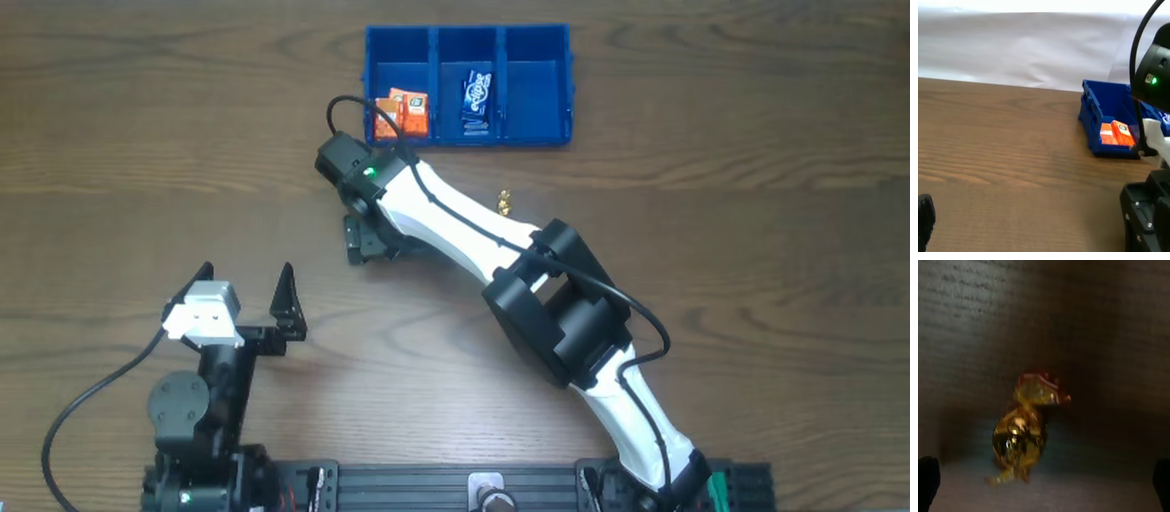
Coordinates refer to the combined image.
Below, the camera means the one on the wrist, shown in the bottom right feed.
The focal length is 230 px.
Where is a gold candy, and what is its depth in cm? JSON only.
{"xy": [1020, 437], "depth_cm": 8.2}
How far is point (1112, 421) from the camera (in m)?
0.097
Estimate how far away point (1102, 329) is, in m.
0.085
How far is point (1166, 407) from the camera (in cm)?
9.5
